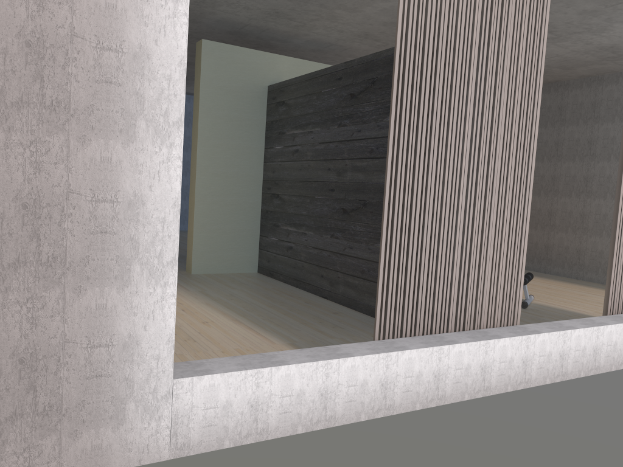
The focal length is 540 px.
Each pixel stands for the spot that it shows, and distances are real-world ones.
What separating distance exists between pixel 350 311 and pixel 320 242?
82 cm

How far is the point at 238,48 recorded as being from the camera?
5.91 m

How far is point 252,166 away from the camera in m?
6.13

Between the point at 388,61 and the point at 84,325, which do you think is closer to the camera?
the point at 84,325

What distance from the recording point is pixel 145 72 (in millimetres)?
1844

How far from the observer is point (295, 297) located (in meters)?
4.98

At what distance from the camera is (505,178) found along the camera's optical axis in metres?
3.11

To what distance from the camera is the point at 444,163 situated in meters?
2.89

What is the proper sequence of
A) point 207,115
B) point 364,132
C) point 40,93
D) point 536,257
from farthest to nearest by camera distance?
point 536,257 > point 207,115 > point 364,132 > point 40,93

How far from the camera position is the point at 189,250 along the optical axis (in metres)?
5.97

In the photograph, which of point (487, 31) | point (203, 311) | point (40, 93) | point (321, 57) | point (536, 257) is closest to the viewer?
point (40, 93)

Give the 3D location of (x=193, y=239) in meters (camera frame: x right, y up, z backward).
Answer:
(-1.29, -0.06, -5.86)

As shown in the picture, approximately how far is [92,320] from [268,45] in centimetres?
558

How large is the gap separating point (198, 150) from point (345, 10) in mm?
2085

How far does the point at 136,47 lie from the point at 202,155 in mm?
4051

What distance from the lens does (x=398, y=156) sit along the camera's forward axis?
272 cm

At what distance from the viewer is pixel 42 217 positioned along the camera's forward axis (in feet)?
5.67

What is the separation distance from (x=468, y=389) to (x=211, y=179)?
3888 millimetres

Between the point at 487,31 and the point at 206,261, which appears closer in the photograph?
the point at 487,31

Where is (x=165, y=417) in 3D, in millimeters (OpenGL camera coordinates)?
(-543, -683, -2002)

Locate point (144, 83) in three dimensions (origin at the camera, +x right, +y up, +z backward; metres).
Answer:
(-0.57, 0.51, -1.84)

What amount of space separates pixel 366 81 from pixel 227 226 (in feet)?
7.90
